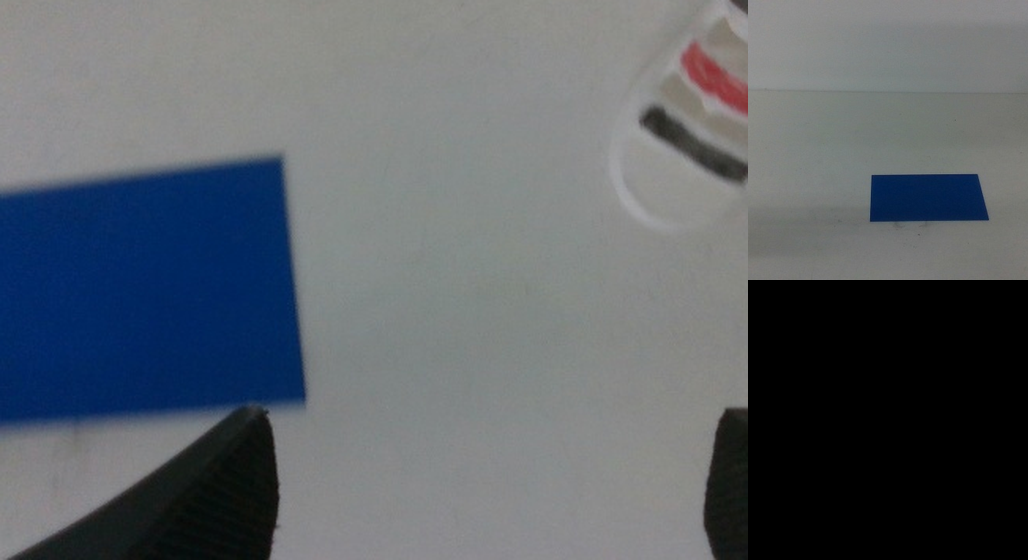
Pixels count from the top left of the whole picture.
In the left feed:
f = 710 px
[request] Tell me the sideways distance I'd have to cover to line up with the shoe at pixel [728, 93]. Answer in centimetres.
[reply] That's 8.1 centimetres to the right.
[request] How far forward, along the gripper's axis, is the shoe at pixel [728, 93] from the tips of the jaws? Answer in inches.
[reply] The shoe at pixel [728, 93]: 5.2 inches.
